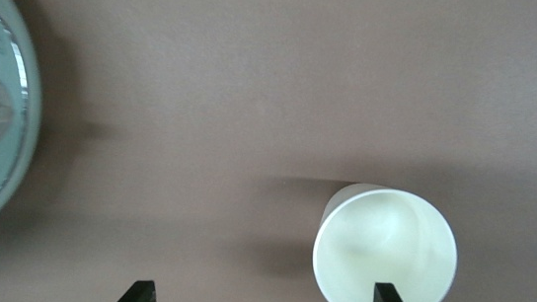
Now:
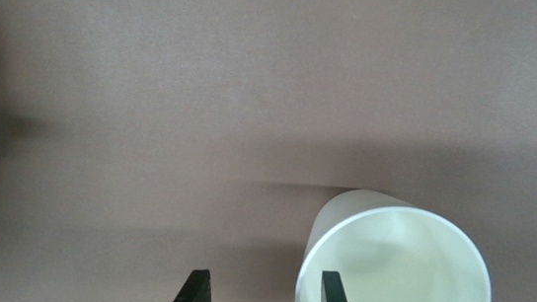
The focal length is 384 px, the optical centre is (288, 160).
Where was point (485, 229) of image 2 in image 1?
[463, 217]
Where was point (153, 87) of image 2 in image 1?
[198, 100]
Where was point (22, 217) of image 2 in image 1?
[88, 203]
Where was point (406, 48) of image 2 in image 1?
[399, 71]
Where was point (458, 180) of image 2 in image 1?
[441, 176]
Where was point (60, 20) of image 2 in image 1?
[126, 46]
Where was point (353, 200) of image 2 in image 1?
[357, 189]
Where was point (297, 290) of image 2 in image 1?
[315, 251]
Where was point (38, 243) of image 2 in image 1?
[100, 224]
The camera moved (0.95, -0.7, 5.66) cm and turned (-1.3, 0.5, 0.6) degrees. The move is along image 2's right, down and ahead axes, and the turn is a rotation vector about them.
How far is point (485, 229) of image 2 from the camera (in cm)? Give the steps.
Match in image 1: (463, 217)
Lens distortion: small
With the camera's turn undone = (463, 217) rotated by (1.3, -0.5, -0.6) degrees = (459, 206)
Parallax in x = 459 - 485 = -26 px
Pixels from centre = 459 - 288 = 171 px
Depth = (focal length * move right - pixels from centre * move ahead) / parallax = (384 * 0.95 - 171 * 5.66) / (-26) = (364.8 - 967.86) / (-26) = -603.06 / (-26) = 23.2 cm
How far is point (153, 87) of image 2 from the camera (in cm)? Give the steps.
Match in image 1: (198, 100)
Lens distortion: small
With the camera's turn undone = (198, 100) rotated by (1.3, -0.5, -0.6) degrees = (193, 92)
Parallax in x = 193 - 153 = 40 px
Pixels from centre = 193 - 288 = -95 px
Depth = (focal length * move right - pixels from centre * move ahead) / parallax = (384 * 0.95 - (-95) * 5.66) / 40 = (364.8 - (-537.7)) / 40 = 902.5 / 40 = 22.6 cm
